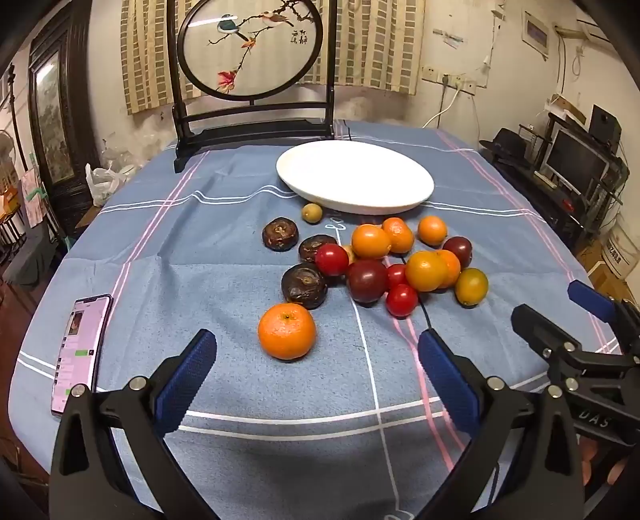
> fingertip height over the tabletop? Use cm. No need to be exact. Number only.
7
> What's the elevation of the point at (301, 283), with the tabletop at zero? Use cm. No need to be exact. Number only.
2
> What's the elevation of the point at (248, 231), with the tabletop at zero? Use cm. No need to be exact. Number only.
0
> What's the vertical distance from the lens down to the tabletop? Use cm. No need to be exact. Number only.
19
